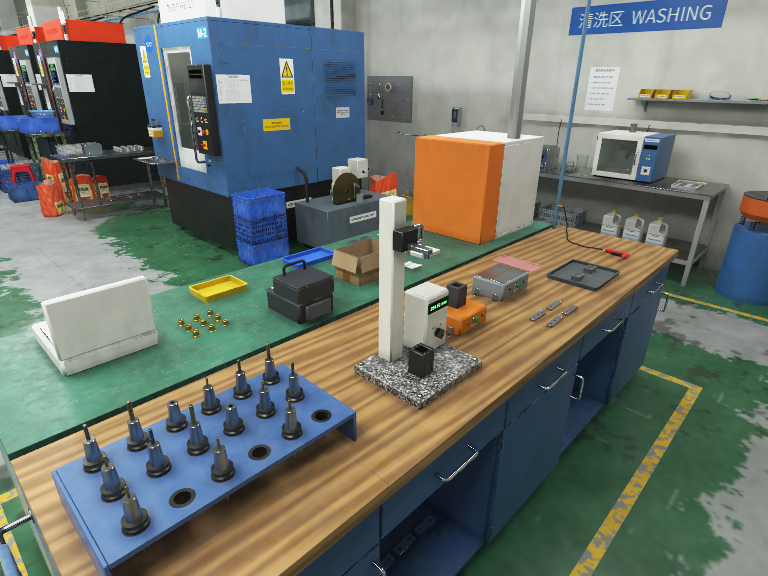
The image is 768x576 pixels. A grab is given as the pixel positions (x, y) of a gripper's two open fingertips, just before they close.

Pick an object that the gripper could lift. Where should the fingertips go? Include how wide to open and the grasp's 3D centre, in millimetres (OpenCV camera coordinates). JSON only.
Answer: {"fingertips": [[204, 458], [234, 442]], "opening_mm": 67, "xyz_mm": [-341, 338, 997]}

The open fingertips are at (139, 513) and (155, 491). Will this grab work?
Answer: No

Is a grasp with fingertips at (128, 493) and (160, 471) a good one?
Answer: No

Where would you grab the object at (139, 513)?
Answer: [[111, 512], [147, 488]]

